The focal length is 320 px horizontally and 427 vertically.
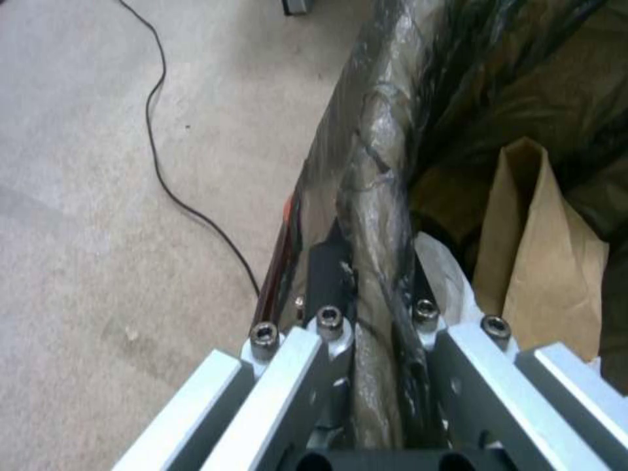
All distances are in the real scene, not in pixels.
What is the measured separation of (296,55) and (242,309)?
529 mm

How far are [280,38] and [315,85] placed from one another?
0.203 metres

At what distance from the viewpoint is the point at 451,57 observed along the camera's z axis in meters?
0.154

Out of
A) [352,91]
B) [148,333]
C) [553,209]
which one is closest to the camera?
[352,91]

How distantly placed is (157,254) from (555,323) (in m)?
0.626

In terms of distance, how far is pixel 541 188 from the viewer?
0.220m

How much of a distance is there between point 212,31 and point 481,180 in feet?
3.103

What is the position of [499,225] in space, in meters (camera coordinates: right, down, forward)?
(0.141, -0.008, 0.249)

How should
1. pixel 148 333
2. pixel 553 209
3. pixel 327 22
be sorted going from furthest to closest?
pixel 327 22, pixel 148 333, pixel 553 209

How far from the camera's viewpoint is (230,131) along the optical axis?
746mm

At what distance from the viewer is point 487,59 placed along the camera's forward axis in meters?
0.177

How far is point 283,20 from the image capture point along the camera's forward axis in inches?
35.78

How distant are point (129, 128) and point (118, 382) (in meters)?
0.527

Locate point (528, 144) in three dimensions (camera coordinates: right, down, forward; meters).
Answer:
(0.150, -0.051, 0.229)

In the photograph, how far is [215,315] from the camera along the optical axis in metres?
0.546

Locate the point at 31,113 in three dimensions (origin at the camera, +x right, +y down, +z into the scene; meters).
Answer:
(-0.872, -0.290, 0.973)

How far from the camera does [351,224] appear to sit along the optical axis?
4.47 inches

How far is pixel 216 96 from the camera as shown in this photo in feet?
2.684

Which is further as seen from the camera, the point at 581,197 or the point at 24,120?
the point at 24,120

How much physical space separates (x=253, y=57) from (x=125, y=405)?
2.224 ft

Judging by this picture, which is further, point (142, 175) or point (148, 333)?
point (142, 175)

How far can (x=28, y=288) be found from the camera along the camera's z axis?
2.150ft

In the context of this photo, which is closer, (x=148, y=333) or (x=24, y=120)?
(x=148, y=333)
